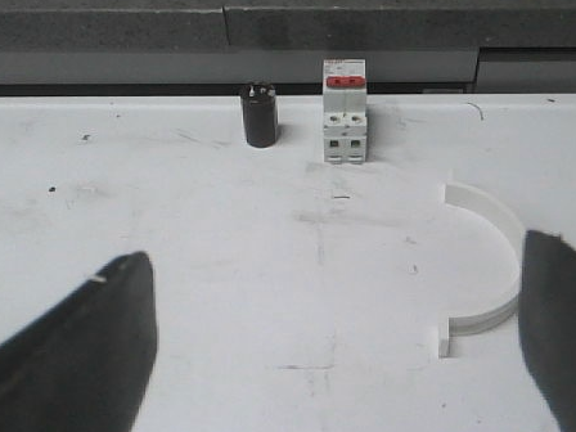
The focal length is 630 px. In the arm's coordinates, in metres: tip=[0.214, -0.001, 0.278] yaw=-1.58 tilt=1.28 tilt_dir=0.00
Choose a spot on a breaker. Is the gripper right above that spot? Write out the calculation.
Breaker: pixel (343, 76)
Spot straight below the gripper: below the picture
Offset right in the picture ≈ 0.000 m
Offset up in the picture ≈ 0.349 m
Picture right, in the arm's axes = (cos(yaw), sin(yaw)) = (cos(-1.58), sin(-1.58)) = (-0.009, -1.000)
Picture up, in the arm's axes = (-sin(yaw), cos(yaw)) = (1.000, -0.009)
Move = offset right * picture right + offset up * picture up = 0.000 * (-0.009, -1.000) + 0.349 * (1.000, -0.009) = (0.349, -0.003) m
Goal = tip + move = (0.214, -0.001) + (0.349, -0.003) = (0.563, -0.004) m
Distance to move = sqrt(0.349^2 + (-0.003)^2) = 0.349 m
Lined up (within 0.02 m)? 0.349 >= 0.02, so no
